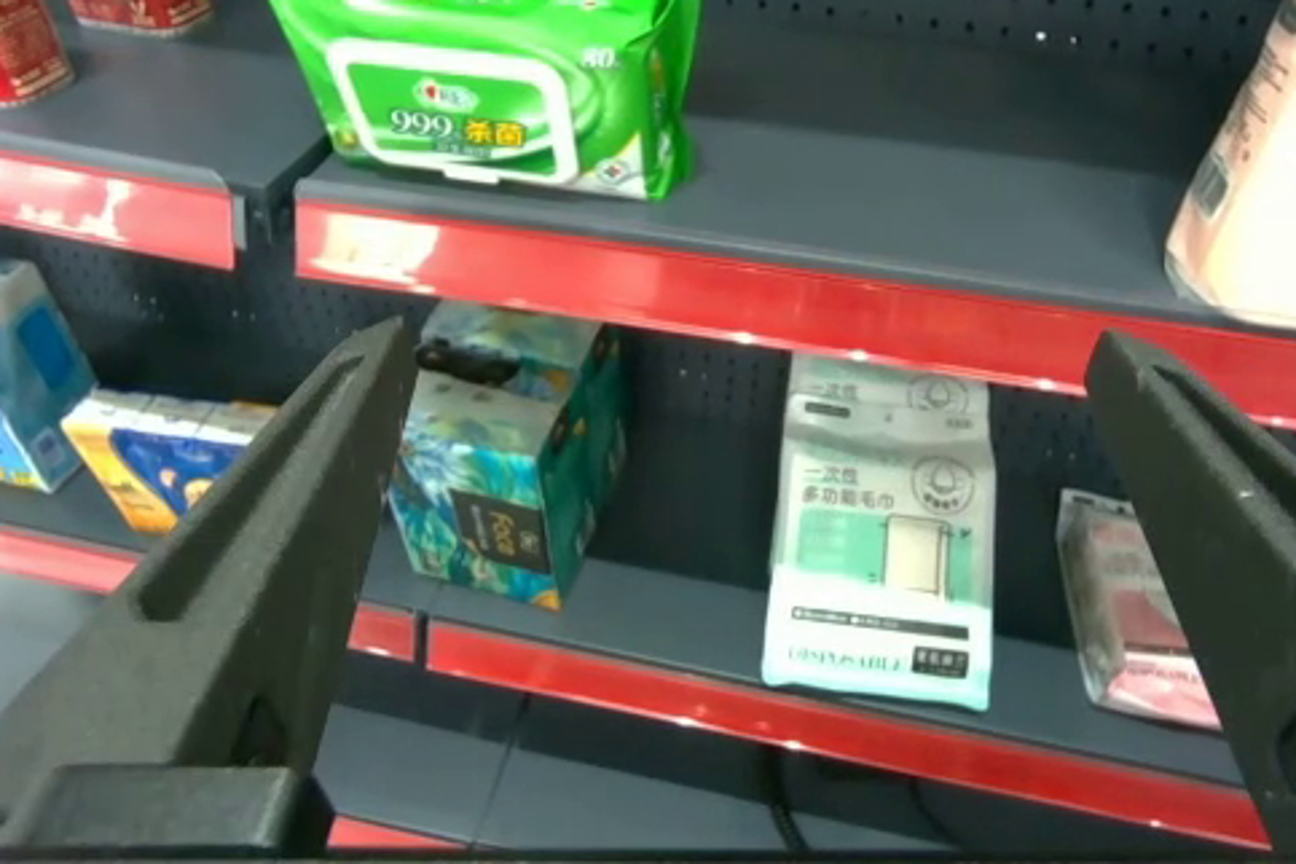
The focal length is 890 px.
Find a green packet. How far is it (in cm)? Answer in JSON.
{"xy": [497, 63], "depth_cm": 37.7}
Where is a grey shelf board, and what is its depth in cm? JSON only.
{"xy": [183, 111], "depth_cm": 46.9}
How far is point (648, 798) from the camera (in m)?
0.910
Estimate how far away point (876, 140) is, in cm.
50.1
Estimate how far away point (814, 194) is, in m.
0.452
